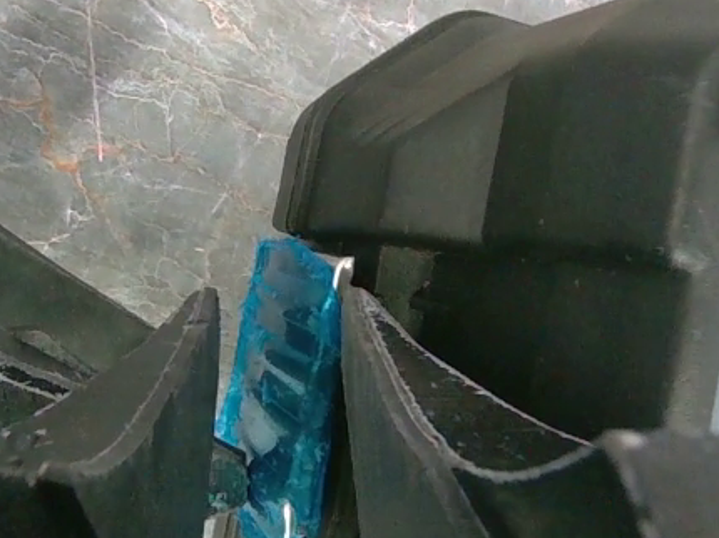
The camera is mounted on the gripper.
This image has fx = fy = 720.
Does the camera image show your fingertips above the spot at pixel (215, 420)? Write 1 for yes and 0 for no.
1
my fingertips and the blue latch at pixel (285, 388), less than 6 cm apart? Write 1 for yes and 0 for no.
1
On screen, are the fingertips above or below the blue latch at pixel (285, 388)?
above
